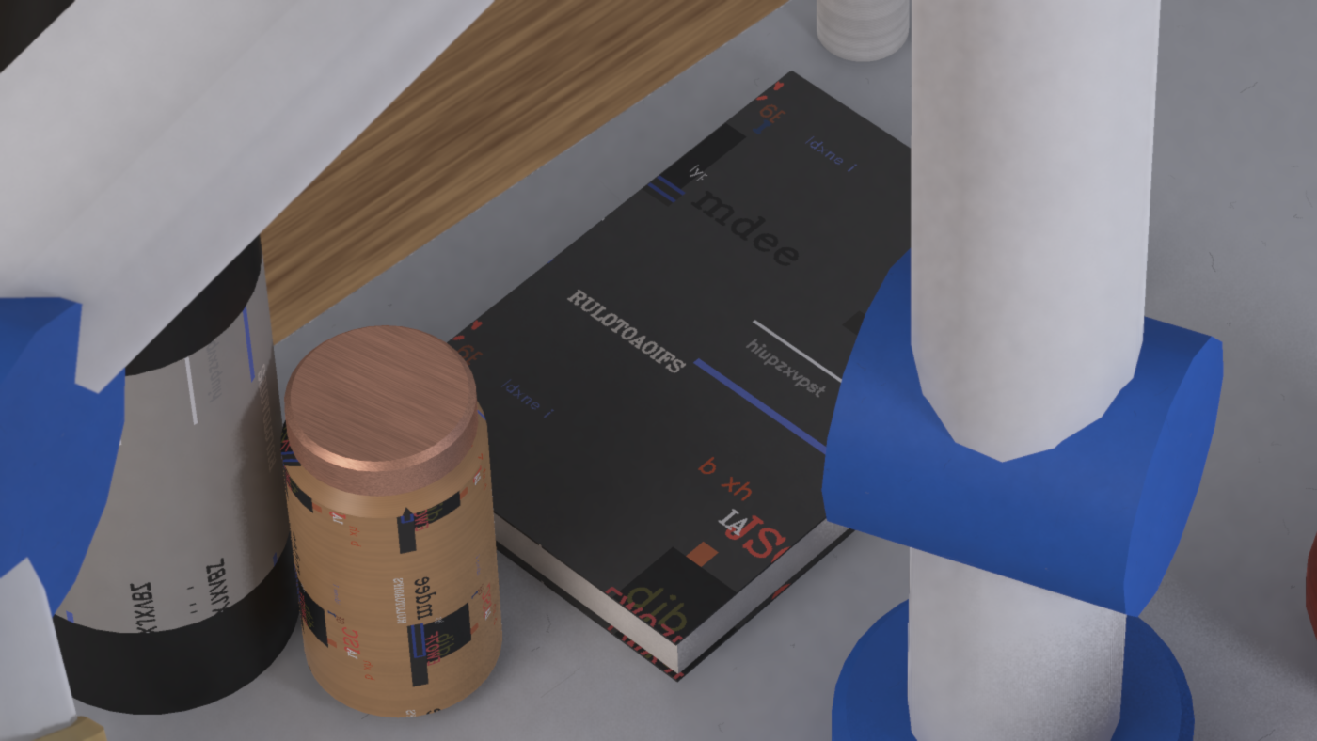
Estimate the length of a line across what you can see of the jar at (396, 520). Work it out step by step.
Real size ≈ 5.9 cm
Opposite edges: (290, 529), (493, 513)
Apparent size = √((493 − 290)² + (529 − 513)²) = 204 px
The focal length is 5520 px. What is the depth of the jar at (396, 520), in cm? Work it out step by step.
Depth = focal length × real size ÷ apparent size = 5520 × 5.9 ÷ 204 = 159.6 cm
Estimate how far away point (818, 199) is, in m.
1.765
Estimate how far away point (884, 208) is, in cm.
176.2
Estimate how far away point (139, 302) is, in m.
1.132
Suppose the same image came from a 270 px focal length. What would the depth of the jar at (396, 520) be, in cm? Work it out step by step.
Depth = focal length × real size ÷ apparent size = 270 × 5.9 ÷ 204 = 7.8 cm
